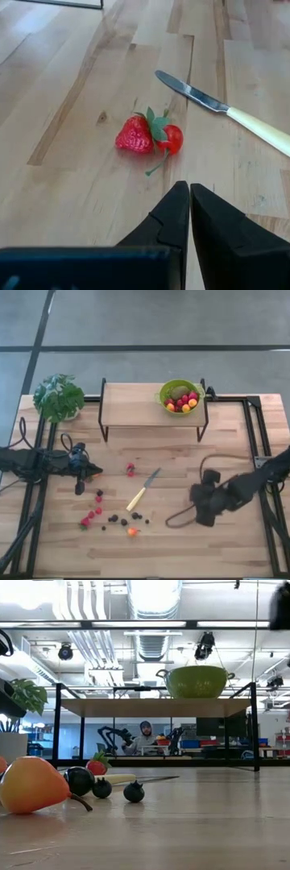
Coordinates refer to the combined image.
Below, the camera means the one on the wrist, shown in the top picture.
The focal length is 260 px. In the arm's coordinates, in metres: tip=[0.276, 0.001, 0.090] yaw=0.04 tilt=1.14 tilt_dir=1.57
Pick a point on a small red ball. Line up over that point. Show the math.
Small red ball: pixel (171, 139)
Where the gripper would land: (171, 271)
Offset right in the image ≈ 0.000 m
Offset up in the image ≈ 0.101 m
Image right, in the arm's axes = (cos(yaw), sin(yaw)) = (cos(0.04), sin(0.04)) = (0.999, 0.040)
Image up, in the arm's axes = (-sin(yaw), cos(yaw)) = (-0.040, 0.999)
Move = offset right * image right + offset up * image up = 0.000 * (0.999, 0.040) + 0.101 * (-0.040, 0.999) = (-0.004, 0.101) m
Target = tip + move = (0.276, 0.001) + (-0.004, 0.101) = (0.272, 0.102) m
Distance to move = sqrt((-0.004)^2 + 0.101^2) = 0.101 m
Lined up before the move (within 0.02 m)? 0.101 >= 0.02, so no
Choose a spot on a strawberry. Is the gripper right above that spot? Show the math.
Strawberry: pixel (135, 135)
Where the gripper would land: (171, 271)
Offset right in the image ≈ -0.031 m
Offset up in the image ≈ 0.099 m
Image right, in the arm's axes = (cos(yaw), sin(yaw)) = (cos(0.04), sin(0.04)) = (0.999, 0.040)
Image up, in the arm's axes = (-sin(yaw), cos(yaw)) = (-0.040, 0.999)
Move = offset right * image right + offset up * image up = -0.031 * (0.999, 0.040) + 0.099 * (-0.040, 0.999) = (-0.035, 0.098) m
Target = tip + move = (0.276, 0.001) + (-0.035, 0.098) = (0.241, 0.099) m
Distance to move = sqrt((-0.035)^2 + 0.098^2) = 0.104 m
Lined up (within 0.02 m)? 0.104 >= 0.02, so no
